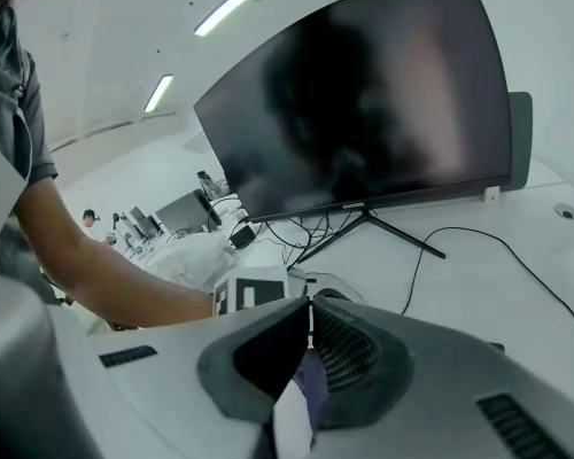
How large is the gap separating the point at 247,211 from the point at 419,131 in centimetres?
45.2

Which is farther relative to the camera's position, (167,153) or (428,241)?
(167,153)

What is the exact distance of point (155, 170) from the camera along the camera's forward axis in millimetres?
3483

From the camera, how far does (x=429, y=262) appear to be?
26.0cm

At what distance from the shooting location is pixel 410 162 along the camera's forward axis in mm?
231

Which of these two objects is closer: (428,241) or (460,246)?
(460,246)

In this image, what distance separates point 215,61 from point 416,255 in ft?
13.349

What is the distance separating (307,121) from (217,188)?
3.626 meters

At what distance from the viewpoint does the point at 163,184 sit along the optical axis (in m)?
3.626

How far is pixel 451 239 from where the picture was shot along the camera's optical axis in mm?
262

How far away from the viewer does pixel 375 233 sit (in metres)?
0.385

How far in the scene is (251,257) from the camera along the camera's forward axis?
1.889 feet

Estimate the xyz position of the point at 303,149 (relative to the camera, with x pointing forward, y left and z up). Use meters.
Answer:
(0.309, -0.029, 0.152)

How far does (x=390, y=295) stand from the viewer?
26.0cm

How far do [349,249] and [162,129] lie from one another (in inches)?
200.98

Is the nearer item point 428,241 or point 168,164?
point 428,241

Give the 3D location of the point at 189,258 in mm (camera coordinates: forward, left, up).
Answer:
(461, 268, -83)

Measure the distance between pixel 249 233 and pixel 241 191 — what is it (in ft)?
0.795

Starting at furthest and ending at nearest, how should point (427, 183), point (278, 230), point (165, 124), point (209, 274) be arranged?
point (165, 124) → point (278, 230) → point (209, 274) → point (427, 183)

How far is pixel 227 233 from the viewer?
2.685 ft

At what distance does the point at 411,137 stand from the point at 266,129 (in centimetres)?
26.8

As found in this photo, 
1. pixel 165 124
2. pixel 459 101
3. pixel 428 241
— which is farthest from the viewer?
pixel 165 124

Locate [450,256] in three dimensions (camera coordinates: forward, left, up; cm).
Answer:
(24.0, -30.0, -5.9)
